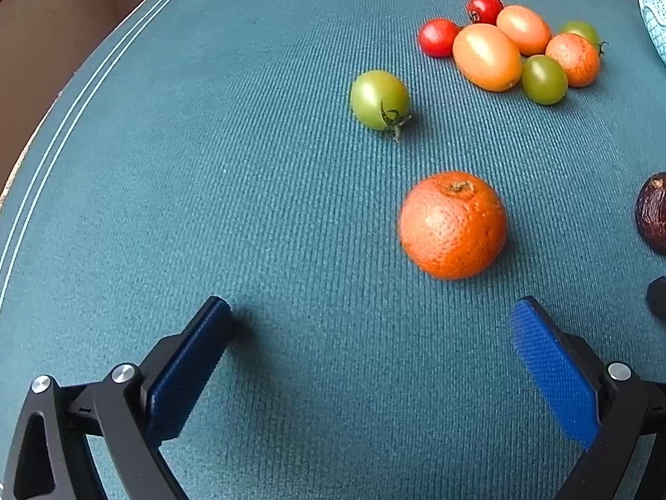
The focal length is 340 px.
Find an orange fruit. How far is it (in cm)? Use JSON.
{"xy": [454, 222], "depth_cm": 10.3}
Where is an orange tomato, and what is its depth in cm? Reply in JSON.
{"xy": [531, 33], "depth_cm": 19.2}
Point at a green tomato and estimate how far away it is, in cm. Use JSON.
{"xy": [543, 79], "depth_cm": 16.4}
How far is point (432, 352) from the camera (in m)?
0.109
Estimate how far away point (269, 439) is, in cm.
9.0
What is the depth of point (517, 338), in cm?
10.6
